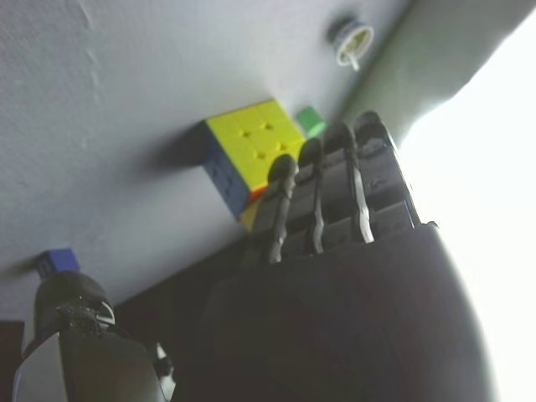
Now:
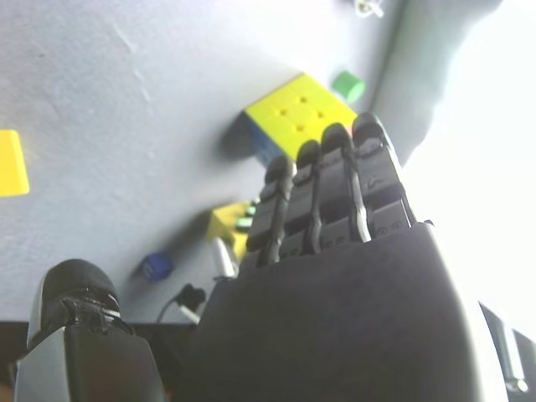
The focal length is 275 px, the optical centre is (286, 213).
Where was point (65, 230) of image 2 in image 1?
out of view
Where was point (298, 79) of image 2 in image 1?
[267, 104]
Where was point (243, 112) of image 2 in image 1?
[202, 122]
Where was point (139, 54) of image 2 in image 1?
[99, 35]
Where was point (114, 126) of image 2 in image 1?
[44, 104]
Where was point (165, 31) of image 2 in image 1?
[138, 19]
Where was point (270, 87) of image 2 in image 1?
[238, 104]
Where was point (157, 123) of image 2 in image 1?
[100, 112]
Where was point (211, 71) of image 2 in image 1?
[179, 74]
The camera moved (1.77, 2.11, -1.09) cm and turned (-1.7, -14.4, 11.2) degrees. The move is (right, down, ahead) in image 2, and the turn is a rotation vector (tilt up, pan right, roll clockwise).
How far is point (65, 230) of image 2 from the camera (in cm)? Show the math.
Same point in image 1: out of view, so can't triangulate
Depth ≈ 27.0 cm
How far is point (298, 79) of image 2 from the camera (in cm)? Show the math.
Same point in image 1: (267, 104)
Lens distortion: small
With the camera's turn undone = (267, 104) rotated by (1.7, 14.4, -11.2) degrees = (314, 93)
Shift in x = 314 - 298 = 16 px
Pixels from centre = 314 - 286 = 28 px
Depth = (focal length × move right - pixels from centre × move ahead) / shift = (275 × 1.77 - 28 × (-1.09)) / 16 = (486.75 - (-30.52)) / 16 = 517.27 / 16 = 32.3 cm
